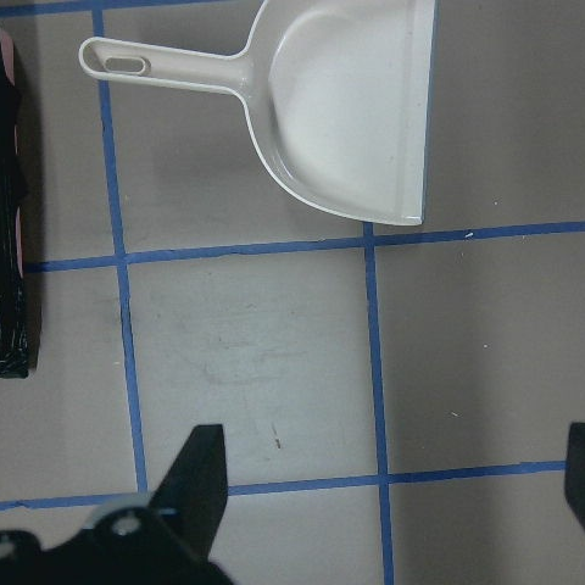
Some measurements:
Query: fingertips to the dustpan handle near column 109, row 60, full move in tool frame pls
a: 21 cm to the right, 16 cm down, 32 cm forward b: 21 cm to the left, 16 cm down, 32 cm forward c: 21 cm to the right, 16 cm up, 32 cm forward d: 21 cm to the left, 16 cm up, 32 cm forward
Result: d: 21 cm to the left, 16 cm up, 32 cm forward
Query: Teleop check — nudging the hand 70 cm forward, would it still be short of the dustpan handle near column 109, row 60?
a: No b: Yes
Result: a: No
